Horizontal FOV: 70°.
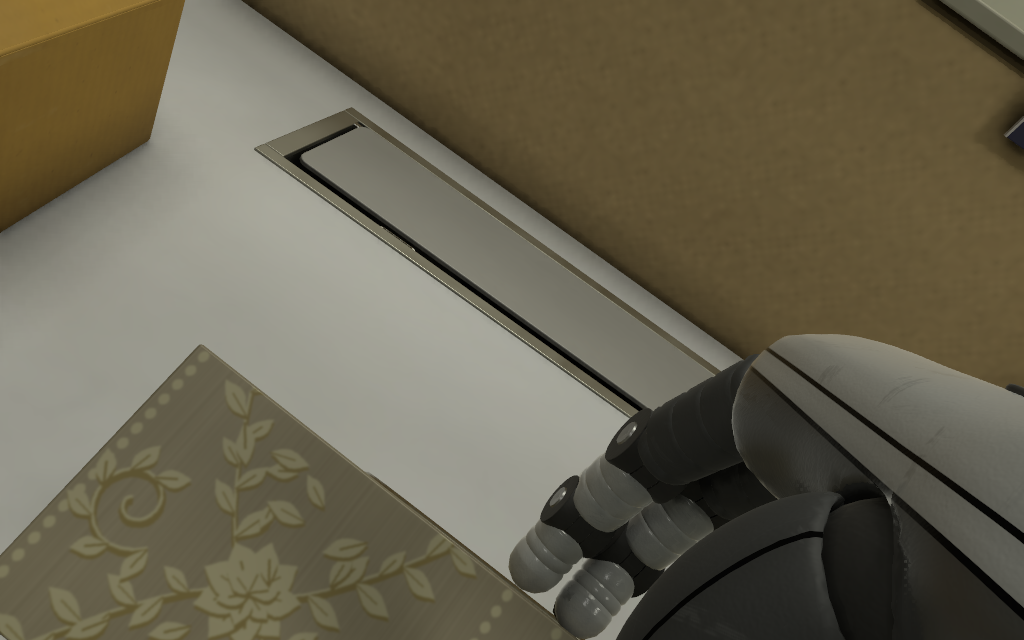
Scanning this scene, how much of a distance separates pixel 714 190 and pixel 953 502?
1.681 feet

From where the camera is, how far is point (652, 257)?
0.60 meters

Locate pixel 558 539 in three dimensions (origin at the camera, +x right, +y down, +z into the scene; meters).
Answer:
(0.011, 0.052, 0.175)

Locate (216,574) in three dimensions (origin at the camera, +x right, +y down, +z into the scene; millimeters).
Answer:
(-64, 55, 159)

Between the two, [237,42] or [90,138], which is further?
[237,42]

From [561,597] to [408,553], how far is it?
4.2cm

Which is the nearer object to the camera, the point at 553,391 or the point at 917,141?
the point at 553,391

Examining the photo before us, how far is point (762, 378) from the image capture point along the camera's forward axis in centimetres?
12.1

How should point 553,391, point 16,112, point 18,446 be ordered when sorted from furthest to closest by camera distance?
point 553,391 > point 16,112 > point 18,446

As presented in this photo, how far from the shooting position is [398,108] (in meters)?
0.61

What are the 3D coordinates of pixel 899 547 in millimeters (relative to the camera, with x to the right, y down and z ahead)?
(38, 22, 71)

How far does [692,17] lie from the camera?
1.658ft

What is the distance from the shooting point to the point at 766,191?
54.3 cm

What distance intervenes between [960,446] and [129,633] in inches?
6.20

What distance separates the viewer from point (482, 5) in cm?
54.8

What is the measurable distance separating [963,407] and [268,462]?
0.14 m

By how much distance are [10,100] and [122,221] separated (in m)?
0.09

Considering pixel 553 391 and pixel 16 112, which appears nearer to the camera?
pixel 16 112

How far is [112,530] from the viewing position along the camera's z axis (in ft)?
0.52

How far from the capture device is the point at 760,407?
11.4 centimetres

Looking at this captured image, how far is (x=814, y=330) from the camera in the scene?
1.900 feet

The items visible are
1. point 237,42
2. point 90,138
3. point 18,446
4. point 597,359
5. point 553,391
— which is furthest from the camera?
point 237,42

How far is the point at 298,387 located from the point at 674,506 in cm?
22.3
